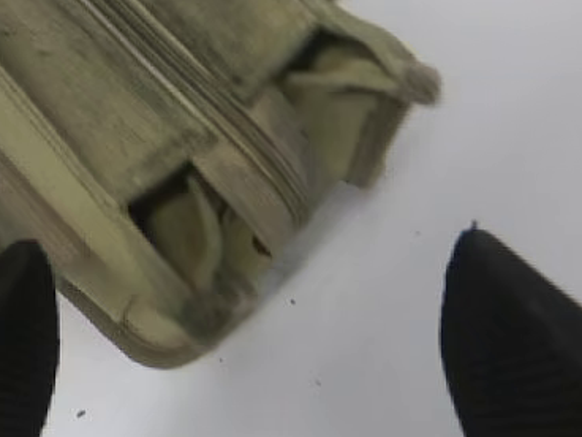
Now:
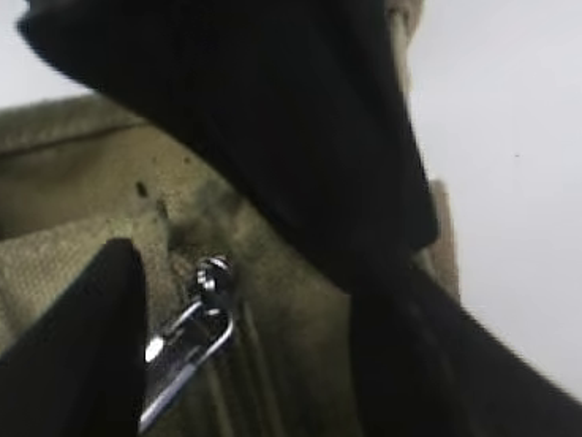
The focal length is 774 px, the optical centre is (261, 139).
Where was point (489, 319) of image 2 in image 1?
out of view
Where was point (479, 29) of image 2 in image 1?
out of view
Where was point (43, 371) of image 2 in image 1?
on the gripper
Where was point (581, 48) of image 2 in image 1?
out of view
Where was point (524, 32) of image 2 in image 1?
out of view
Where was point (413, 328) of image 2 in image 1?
on the gripper
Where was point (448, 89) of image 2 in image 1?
out of view
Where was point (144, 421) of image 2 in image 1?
on the gripper
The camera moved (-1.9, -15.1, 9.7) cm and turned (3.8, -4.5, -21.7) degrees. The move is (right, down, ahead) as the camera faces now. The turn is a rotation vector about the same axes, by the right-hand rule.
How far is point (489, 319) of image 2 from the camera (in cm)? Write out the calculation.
Same point in image 1: out of view, so can't triangulate
Depth ≈ 27.8 cm
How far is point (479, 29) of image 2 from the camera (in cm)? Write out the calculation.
Same point in image 1: out of view, so can't triangulate
Depth ≈ 31.9 cm
